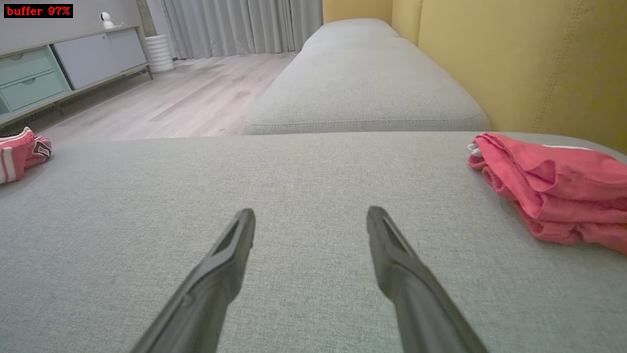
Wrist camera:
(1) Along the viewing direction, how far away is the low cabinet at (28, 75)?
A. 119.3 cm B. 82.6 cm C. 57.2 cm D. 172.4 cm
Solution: D
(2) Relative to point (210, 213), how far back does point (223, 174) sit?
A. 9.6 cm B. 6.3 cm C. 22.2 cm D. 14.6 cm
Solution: B
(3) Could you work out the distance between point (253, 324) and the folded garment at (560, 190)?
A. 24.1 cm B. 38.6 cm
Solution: A
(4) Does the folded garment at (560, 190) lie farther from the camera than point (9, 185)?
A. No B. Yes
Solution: A
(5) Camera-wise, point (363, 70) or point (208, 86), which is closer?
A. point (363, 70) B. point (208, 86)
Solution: A
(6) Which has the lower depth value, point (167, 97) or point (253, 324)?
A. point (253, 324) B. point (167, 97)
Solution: A
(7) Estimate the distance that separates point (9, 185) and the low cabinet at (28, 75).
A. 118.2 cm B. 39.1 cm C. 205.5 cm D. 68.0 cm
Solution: C
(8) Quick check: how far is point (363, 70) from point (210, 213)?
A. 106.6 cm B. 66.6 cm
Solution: B
